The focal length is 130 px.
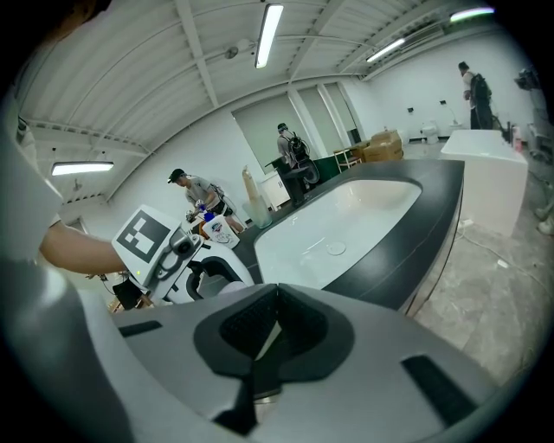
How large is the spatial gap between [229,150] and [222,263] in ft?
9.636

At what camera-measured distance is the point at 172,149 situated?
216.2 cm

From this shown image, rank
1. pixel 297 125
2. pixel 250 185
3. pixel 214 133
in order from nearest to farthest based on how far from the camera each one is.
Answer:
pixel 250 185 < pixel 214 133 < pixel 297 125

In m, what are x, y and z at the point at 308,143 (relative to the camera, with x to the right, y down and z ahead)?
(0.762, -1.874, 2.936)

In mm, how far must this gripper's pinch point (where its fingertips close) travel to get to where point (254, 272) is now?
174

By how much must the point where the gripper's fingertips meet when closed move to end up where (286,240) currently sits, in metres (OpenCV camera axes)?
(0.032, 0.014, 0.289)

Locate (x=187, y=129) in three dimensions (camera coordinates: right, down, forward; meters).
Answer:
(-1.943, -1.915, 2.136)

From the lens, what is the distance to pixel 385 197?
32.0 cm

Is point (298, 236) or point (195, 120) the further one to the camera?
point (195, 120)

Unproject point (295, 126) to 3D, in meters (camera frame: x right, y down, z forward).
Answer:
(0.426, -2.215, 2.752)

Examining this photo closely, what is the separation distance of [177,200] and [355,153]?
4.189 m

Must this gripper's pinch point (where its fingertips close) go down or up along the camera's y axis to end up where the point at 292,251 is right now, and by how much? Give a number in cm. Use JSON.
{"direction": "down", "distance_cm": 4.2}

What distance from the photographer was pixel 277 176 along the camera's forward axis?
2.454 meters

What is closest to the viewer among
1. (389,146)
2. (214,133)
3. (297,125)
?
(389,146)

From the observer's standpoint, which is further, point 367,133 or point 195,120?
point 367,133

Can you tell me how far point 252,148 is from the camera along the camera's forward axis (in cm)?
263.8

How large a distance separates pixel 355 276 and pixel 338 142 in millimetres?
3970

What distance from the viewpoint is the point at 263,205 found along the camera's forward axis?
0.420 meters

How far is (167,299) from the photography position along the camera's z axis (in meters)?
0.110

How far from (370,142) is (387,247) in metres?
3.332

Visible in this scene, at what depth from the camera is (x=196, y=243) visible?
16.4cm

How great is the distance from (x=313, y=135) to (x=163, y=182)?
3.679 m

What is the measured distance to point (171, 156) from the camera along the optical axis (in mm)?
2194

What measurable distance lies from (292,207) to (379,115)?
17.271 ft

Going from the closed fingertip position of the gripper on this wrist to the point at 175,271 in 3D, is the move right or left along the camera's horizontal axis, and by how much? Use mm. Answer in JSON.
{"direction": "left", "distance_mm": 116}

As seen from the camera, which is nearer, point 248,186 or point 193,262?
point 193,262

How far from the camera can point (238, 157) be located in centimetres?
258.4
